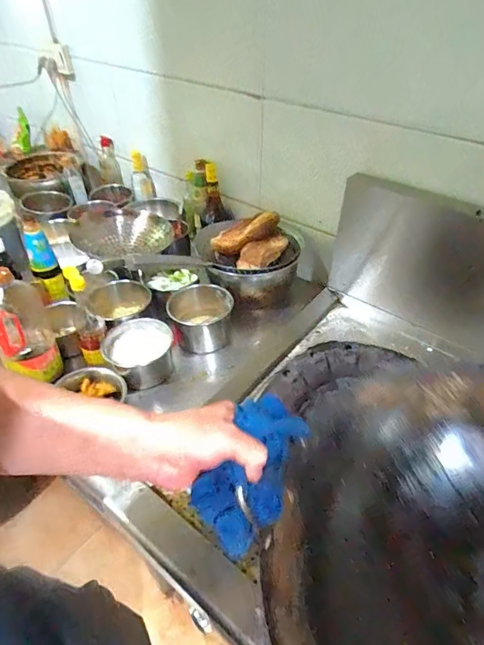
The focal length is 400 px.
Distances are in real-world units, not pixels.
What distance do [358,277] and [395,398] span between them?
0.667 m

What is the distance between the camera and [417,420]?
18.51 inches

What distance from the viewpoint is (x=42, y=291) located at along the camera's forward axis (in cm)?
101.8

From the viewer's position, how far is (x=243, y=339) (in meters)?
1.004

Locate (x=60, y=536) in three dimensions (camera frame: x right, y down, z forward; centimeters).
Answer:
(-60.8, 71.6, 134.6)

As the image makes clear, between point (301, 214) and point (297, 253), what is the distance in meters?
0.246

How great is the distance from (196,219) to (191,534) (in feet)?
2.877

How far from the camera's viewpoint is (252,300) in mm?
1039

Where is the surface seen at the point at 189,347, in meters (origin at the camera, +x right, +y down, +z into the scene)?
(-0.123, 0.060, 0.946)

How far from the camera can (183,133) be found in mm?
1352

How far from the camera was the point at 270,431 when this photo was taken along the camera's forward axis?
368 mm

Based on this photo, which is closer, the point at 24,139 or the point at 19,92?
the point at 19,92

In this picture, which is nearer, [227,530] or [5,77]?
[227,530]

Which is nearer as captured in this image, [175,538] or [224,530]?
[224,530]

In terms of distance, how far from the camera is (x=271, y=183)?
1.142 m

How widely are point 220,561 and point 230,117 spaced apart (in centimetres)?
111.3

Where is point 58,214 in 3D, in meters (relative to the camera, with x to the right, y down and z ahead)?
(-0.538, -0.316, 1.179)

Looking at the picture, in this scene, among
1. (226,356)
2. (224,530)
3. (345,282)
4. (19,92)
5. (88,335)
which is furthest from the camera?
(19,92)

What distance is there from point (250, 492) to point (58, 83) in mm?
1328

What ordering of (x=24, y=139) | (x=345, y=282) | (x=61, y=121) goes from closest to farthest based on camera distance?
(x=345, y=282) < (x=61, y=121) < (x=24, y=139)

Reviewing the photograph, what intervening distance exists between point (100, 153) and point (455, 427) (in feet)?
4.233

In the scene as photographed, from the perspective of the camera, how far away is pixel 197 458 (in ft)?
1.126

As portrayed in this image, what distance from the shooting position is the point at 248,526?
0.348 meters
